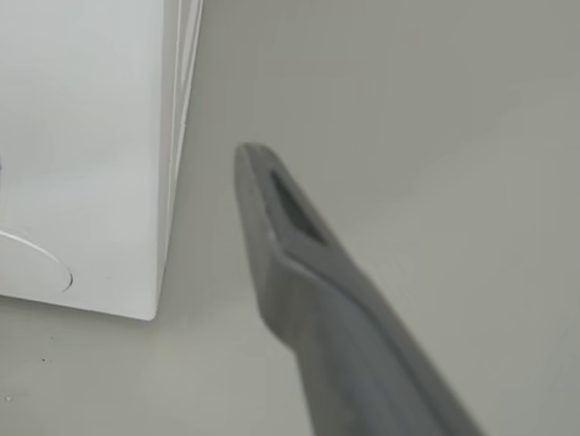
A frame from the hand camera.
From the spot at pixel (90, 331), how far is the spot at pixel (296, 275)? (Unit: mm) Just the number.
408

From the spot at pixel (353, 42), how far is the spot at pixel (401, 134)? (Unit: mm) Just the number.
132

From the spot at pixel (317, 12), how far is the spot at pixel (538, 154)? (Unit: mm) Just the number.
263

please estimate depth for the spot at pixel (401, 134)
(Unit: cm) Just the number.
62.0

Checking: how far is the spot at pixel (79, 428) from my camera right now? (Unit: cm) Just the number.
42.3

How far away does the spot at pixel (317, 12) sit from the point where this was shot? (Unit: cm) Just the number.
69.8

